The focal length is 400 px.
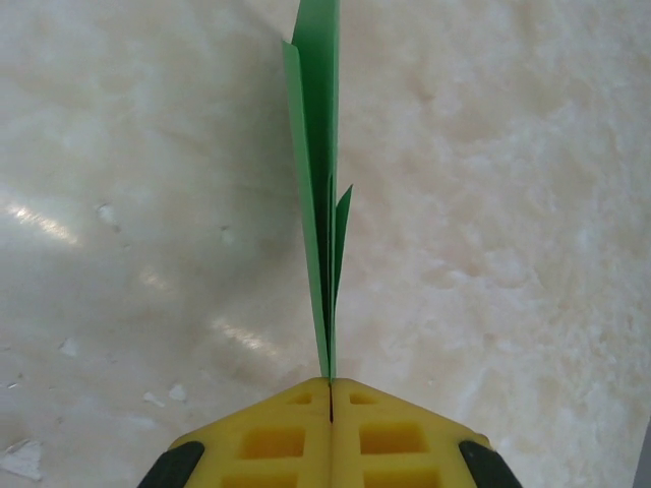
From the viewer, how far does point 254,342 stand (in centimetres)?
19.5

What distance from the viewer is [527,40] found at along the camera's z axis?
30.3 centimetres

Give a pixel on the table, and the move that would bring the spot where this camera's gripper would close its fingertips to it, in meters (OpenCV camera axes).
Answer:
(529, 203), offset (0.154, -0.069, 0.208)

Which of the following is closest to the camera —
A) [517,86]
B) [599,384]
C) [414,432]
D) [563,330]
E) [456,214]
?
[414,432]

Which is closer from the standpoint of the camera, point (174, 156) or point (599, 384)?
point (174, 156)

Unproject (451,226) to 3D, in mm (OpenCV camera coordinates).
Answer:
(82, -14, 260)

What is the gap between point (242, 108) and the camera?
19.3cm

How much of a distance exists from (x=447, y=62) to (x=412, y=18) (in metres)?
0.036

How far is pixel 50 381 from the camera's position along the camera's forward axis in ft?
0.505

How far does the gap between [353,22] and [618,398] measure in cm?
39.0

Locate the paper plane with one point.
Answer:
[317,153]

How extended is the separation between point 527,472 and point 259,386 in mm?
231

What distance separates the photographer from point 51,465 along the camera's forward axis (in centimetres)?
15.4

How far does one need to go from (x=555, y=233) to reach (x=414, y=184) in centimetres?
15.1

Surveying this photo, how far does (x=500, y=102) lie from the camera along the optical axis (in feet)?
0.941

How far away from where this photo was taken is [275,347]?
0.654ft

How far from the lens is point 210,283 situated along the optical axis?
7.26 inches

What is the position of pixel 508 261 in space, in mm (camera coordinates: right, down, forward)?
(132, 10, 288)

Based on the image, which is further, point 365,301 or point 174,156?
point 365,301
